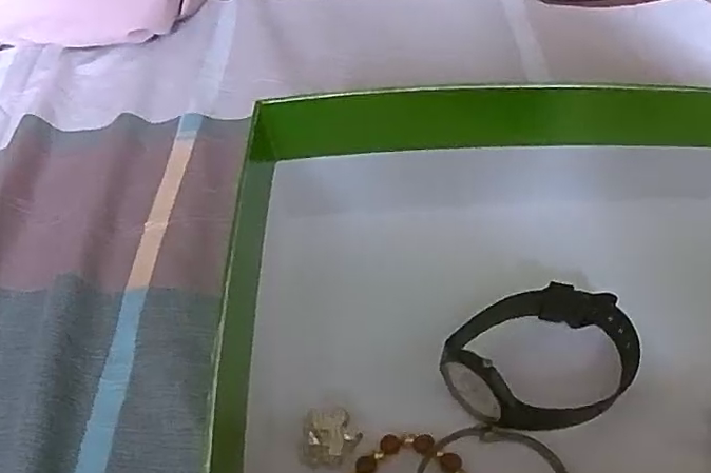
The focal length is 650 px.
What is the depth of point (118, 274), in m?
0.29
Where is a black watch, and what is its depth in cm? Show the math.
Position in the image: (475, 382)
Edges: (456, 399), (629, 322)
Apparent span = √((629 - 456)² + (399 - 322)²) = 189 px
Actual span ≈ 7.7 cm
Distance from the camera = focal length · actual span / apparent span = 650 · 7.7 / 189 = 26.5 cm
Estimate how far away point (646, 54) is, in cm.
37.0
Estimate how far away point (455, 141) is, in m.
0.27
